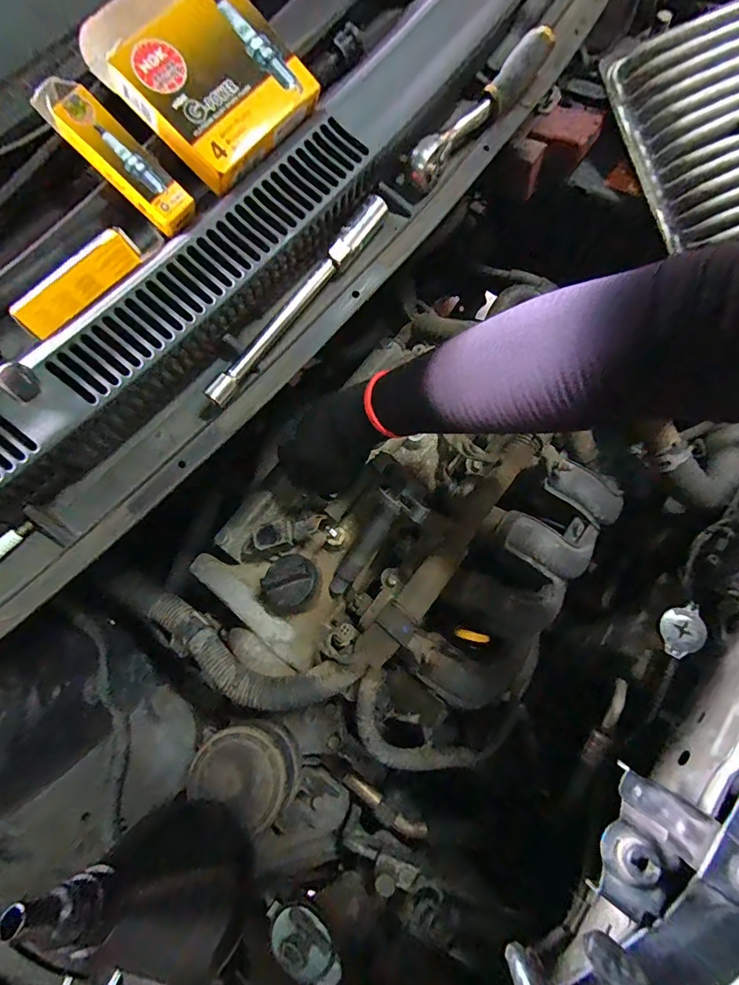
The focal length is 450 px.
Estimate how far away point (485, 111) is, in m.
0.361
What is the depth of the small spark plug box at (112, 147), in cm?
29.4
